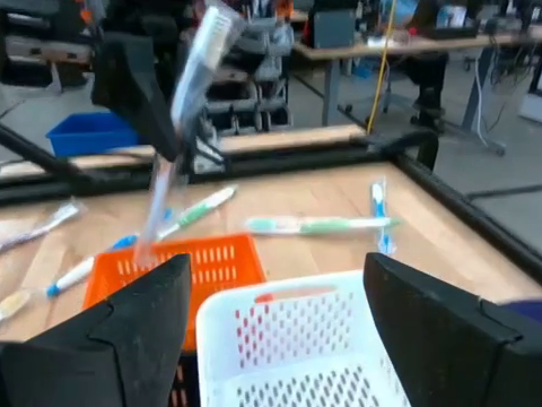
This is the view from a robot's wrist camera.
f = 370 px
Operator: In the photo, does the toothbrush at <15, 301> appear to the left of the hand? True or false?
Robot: true
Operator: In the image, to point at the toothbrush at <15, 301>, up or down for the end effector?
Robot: I'd say down.
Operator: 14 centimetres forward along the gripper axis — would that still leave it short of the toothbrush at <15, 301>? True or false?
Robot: true
